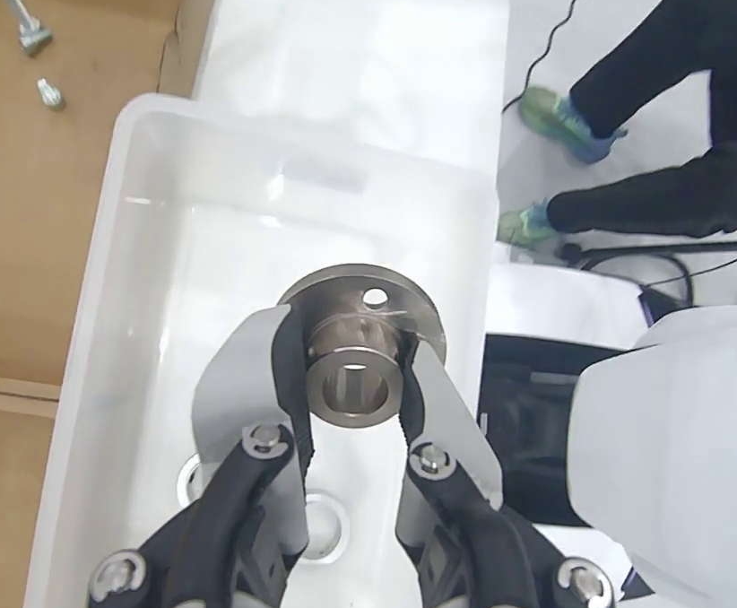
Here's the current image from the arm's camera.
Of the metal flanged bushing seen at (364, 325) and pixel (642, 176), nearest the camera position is the metal flanged bushing seen at (364, 325).
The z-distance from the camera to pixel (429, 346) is 12 cm.
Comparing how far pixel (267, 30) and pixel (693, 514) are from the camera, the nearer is pixel (693, 514).
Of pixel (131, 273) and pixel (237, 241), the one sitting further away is pixel (237, 241).
